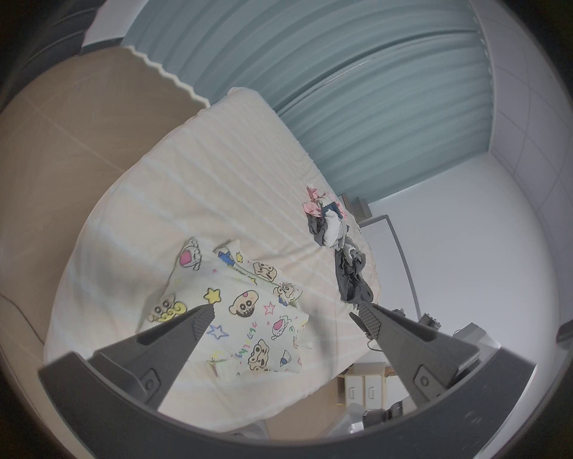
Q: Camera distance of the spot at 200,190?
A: approximately 29.1 centimeters
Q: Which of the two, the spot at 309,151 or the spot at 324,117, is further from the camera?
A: the spot at 309,151
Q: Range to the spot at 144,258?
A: approximately 16.7 centimeters
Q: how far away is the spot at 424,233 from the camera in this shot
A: approximately 144.5 centimeters
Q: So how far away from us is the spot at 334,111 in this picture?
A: approximately 111.3 centimeters
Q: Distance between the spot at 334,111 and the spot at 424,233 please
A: approximately 165.7 centimeters
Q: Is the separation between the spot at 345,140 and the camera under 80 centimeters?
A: nope
